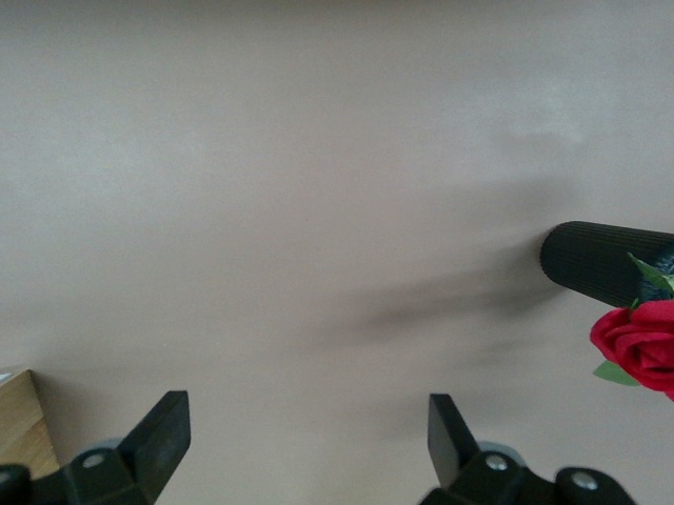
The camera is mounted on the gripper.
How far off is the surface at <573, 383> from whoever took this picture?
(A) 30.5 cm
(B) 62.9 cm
B

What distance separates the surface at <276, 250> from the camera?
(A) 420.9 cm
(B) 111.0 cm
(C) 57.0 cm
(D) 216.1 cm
C

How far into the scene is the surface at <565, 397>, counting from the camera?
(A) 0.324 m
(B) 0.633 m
B

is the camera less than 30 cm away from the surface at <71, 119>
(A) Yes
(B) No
B

